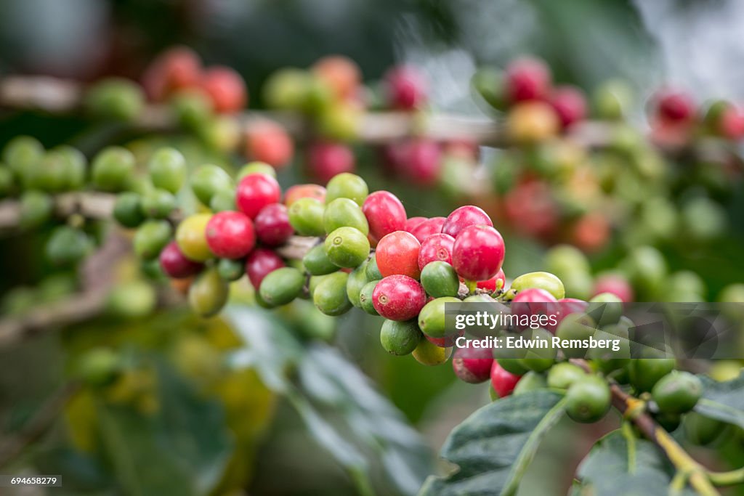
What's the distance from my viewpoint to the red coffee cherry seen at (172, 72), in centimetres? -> Along the camera's viewing axis, the red coffee cherry seen at (172, 72) is 25.7 centimetres out.
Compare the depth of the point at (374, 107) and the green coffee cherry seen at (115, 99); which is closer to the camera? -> In the comparison between the point at (374, 107) and the green coffee cherry seen at (115, 99), the closer to the camera is the green coffee cherry seen at (115, 99).
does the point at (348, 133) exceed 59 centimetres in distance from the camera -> No
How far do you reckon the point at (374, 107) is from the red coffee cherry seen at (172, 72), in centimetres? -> The point at (374, 107) and the red coffee cherry seen at (172, 72) are 5.8 centimetres apart.
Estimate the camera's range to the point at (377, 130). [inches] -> Seen from the camera, the point at (377, 130) lies at a depth of 10.8 inches.
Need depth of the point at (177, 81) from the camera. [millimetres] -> From where the picture was taken, the point at (177, 81) is about 256 millimetres away.
